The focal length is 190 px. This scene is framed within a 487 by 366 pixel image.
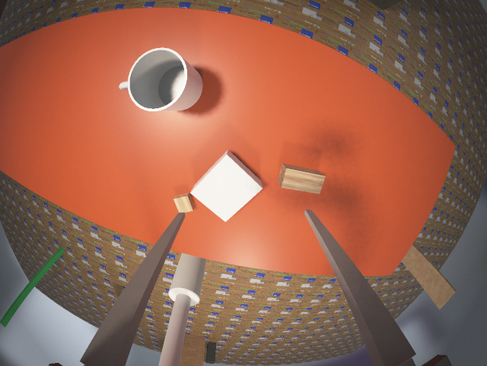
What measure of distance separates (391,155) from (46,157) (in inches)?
33.55

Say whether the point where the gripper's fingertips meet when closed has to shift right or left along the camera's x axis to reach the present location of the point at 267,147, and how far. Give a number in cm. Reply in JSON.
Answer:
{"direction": "right", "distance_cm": 4.1}

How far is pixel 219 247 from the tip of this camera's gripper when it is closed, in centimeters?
29.0

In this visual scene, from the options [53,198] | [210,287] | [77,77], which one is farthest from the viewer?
[210,287]

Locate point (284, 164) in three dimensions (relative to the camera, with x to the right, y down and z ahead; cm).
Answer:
(7.4, -3.3, 33.5)

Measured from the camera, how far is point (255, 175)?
0.347 metres

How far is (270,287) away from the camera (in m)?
1.747

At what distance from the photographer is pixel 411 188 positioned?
1.205 feet

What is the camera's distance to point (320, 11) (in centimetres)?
88.5

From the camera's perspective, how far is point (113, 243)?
153.0 centimetres

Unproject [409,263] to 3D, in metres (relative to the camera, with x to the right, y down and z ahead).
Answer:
(1.313, 0.637, 1.021)

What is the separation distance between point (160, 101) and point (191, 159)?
11.6cm

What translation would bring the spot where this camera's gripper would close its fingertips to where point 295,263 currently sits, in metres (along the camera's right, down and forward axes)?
(0.127, 0.173, 0.285)

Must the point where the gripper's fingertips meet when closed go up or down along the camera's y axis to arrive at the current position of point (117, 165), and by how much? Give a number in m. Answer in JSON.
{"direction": "up", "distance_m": 0.060}

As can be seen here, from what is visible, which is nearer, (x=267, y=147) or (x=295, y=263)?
(x=267, y=147)

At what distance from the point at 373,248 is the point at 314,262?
0.608ft

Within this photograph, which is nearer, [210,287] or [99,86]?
[99,86]

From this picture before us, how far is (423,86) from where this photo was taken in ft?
3.380

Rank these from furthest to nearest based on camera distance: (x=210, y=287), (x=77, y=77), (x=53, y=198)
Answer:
(x=210, y=287), (x=53, y=198), (x=77, y=77)

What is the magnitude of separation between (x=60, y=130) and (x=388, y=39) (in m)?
2.010

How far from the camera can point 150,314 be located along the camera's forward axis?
1.999 meters

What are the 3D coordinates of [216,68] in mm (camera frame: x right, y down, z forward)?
(-45, -190, 277)

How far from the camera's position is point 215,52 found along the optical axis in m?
0.266

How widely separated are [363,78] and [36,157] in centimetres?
82.9

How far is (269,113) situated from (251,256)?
1.002 ft

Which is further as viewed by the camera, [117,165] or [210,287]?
[210,287]

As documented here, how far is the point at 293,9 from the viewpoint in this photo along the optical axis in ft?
2.918
